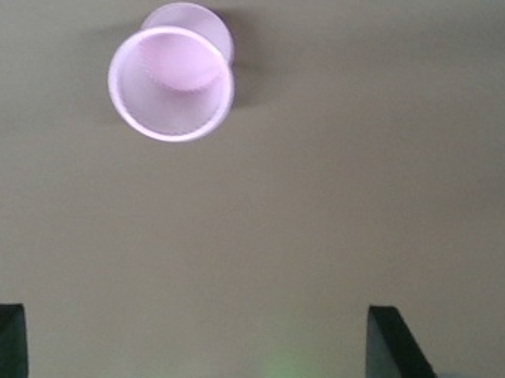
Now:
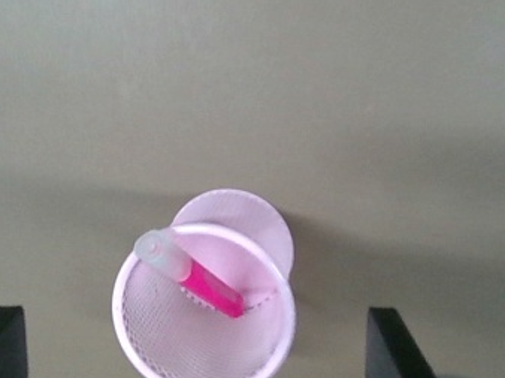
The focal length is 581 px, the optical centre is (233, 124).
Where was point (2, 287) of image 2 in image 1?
[37, 122]
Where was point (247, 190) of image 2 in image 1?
[185, 0]
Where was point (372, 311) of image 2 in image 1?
on the gripper
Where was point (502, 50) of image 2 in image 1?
out of view
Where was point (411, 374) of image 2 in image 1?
on the gripper
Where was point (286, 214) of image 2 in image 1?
[217, 9]
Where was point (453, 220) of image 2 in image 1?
out of view
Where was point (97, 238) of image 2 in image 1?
[91, 67]
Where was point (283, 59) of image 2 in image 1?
out of view
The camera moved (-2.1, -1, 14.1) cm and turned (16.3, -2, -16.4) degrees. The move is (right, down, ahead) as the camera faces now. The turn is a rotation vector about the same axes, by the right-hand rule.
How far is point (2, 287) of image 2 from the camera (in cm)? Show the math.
Match in image 1: (37, 122)
Lens distortion: small
Without the rotation = (37, 122) rotated by (-16.3, 2, 16.4) degrees = (39, 234)
Parallax in y = 234 − 287 = -53 px
Pixels from centre = 234 − 124 = 110 px
Depth = (focal length × move down − pixels from centre × move ahead) / parallax = (581 × (-1) − 110 × 14.1) / (-53) = (-581 − 1551) / (-53) = -2132 / (-53) = 40.2 cm
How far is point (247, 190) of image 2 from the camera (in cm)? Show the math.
Match in image 1: (185, 0)
Lens distortion: small
Without the rotation = (185, 0) rotated by (-16.3, 2, 16.4) degrees = (219, 160)
Parallax in y = 160 − 190 = -30 px
Pixels from centre = 160 − 124 = 36 px
Depth = (focal length × move down − pixels from centre × move ahead) / parallax = (581 × (-1) − 36 × 14.1) / (-30) = (-581 − 507.6) / (-30) = -1088.6 / (-30) = 36.3 cm
